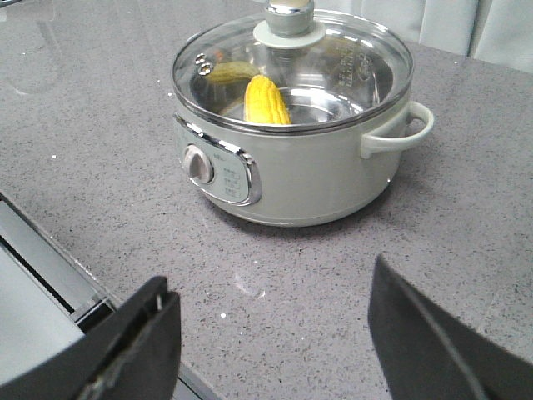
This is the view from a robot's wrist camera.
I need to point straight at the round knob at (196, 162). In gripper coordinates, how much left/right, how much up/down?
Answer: Left 67 mm, then down 39 mm
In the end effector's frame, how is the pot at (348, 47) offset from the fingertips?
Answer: Right 91 mm, then up 58 mm, then forward 401 mm
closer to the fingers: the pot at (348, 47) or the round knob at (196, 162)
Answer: The round knob
